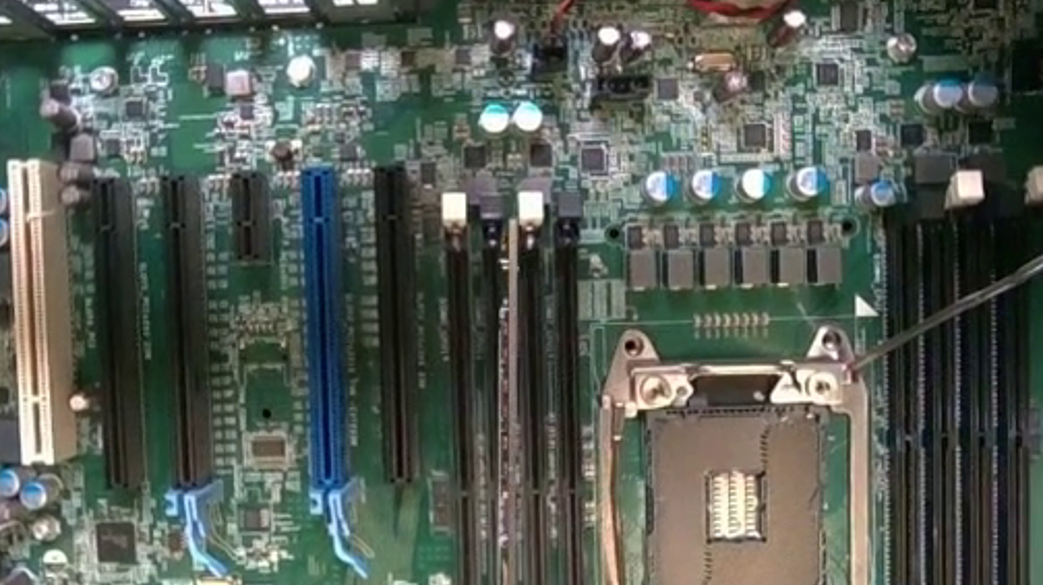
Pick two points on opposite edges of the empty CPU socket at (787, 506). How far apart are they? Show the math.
True span ≈ 6.6 cm
Endpoints: (642, 506), (870, 506)
Apparent span = 870 - 642 = 228 px
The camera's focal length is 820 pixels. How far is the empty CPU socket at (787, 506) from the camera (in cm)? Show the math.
Distance = focal length × true span / apparent span = 820 × 6.6 / 228 = 23.7 cm
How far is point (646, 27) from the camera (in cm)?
23.2
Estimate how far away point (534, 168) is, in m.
0.23
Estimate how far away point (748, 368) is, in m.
0.23
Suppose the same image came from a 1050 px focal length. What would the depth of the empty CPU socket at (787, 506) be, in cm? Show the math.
Distance = focal length × true span / apparent span = 1050 × 6.6 / 228 = 30.4 cm
